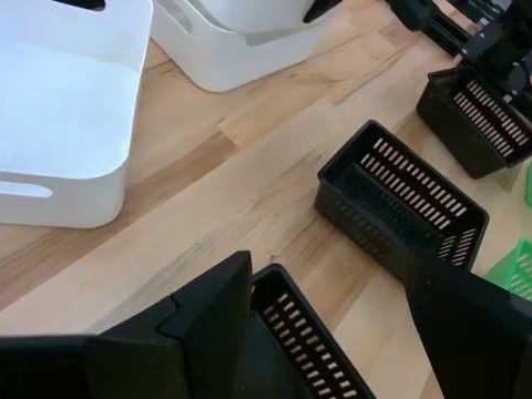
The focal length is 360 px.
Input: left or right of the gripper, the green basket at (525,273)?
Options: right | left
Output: right
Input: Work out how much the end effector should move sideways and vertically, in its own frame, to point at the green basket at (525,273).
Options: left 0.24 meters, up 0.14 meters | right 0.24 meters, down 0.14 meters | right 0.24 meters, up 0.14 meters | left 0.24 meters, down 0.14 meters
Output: right 0.24 meters, down 0.14 meters
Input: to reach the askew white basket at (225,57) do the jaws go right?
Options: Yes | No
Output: No
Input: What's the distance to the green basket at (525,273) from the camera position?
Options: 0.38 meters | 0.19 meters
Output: 0.38 meters
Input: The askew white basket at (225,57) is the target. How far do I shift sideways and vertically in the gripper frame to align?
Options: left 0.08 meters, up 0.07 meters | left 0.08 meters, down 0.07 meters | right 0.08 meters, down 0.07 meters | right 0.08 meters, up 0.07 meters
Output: left 0.08 meters, up 0.07 meters
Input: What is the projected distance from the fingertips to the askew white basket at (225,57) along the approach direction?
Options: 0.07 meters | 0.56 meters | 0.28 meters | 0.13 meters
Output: 0.28 meters
